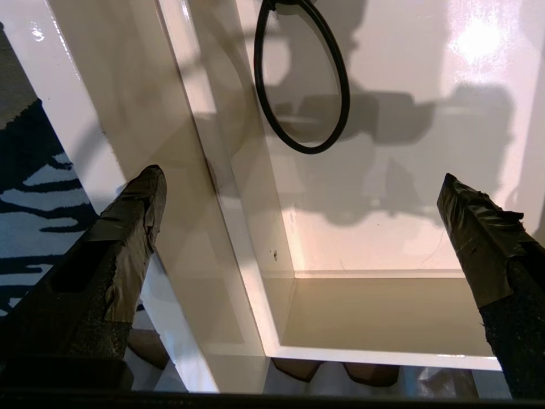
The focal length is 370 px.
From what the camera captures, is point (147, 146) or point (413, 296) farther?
point (413, 296)

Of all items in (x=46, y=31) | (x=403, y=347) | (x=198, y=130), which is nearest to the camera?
(x=46, y=31)

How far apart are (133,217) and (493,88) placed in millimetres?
198

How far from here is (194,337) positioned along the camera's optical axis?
16.2 cm

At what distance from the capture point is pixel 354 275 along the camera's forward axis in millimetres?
285

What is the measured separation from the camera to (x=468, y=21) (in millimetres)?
184

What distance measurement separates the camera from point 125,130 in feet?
0.410

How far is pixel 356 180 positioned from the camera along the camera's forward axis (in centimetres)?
24.3

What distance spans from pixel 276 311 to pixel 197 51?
16.4cm

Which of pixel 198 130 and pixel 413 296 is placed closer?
pixel 198 130

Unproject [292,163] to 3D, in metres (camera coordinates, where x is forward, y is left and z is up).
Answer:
(0.245, -0.014, 0.027)

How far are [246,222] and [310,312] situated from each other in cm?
10.8

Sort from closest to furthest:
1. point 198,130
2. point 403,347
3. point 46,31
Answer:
point 46,31 → point 198,130 → point 403,347

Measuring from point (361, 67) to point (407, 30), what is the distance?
29mm

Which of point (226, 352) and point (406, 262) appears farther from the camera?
point (406, 262)

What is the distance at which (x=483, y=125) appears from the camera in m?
0.209

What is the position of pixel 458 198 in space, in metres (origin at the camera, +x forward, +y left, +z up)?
(0.116, -0.060, 0.002)

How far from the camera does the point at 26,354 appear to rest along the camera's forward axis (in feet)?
0.209

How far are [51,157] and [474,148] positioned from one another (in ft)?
2.193

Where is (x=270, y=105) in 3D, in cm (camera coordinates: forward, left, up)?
(22.7, 0.1, 6.1)

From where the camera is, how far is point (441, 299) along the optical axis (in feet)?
0.842

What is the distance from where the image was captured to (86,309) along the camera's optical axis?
0.074 metres

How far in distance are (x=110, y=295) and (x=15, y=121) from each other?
0.695 m
